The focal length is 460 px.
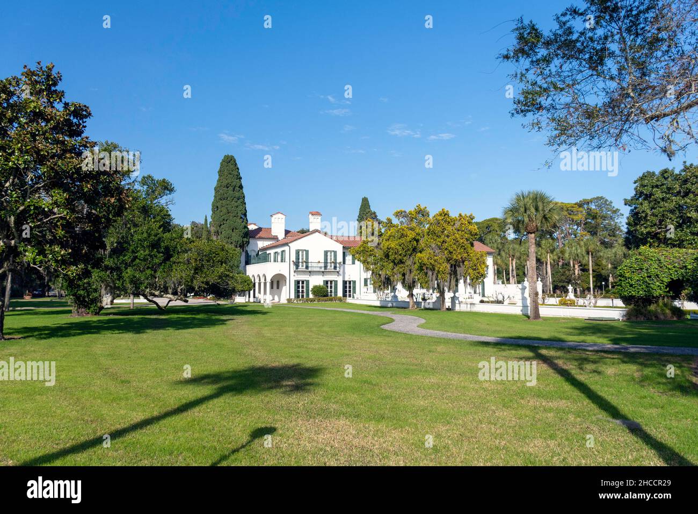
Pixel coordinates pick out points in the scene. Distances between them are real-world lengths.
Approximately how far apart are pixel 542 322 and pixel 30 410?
2632 cm

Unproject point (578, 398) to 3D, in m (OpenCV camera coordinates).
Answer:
(4.25, 2.61, 8.59)

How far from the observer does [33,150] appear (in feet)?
53.3

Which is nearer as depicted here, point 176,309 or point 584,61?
point 584,61

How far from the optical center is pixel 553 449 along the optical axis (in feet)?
19.2

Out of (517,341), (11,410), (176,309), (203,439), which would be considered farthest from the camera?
(176,309)

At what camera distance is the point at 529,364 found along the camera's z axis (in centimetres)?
1216

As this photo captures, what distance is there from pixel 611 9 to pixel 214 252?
2914 cm

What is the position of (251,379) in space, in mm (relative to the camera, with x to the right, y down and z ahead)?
(-2151, 2681, 10172)

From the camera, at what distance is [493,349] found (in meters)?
15.2

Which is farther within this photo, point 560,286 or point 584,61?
point 560,286

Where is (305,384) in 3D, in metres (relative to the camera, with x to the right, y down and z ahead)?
(-0.90, 2.66, 9.65)

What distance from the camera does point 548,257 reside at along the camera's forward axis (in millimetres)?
56844

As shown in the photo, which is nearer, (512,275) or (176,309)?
(176,309)

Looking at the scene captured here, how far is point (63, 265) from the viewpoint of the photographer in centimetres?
1659

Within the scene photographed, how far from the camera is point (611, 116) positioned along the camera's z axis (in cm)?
983

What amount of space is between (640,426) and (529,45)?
8.18 metres

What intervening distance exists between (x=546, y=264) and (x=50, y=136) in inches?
2306

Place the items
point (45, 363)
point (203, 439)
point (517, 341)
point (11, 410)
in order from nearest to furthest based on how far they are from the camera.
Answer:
1. point (203, 439)
2. point (11, 410)
3. point (45, 363)
4. point (517, 341)

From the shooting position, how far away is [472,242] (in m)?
38.6

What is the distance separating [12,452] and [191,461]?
2293mm

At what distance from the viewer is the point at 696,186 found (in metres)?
42.9

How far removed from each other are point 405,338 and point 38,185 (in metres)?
15.1
